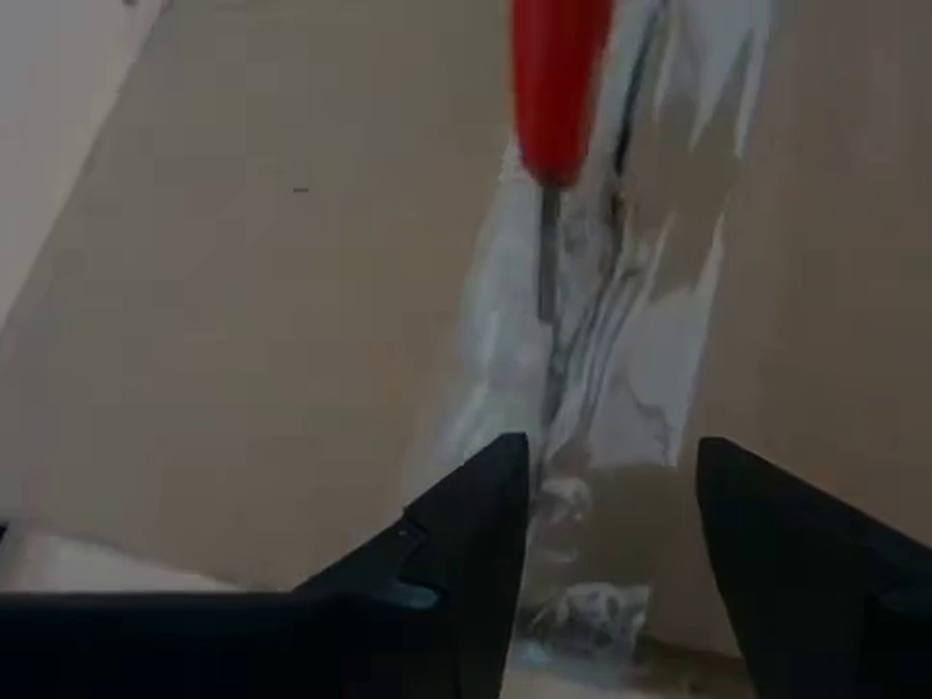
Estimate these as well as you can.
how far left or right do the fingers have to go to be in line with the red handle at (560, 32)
10 millimeters to the left
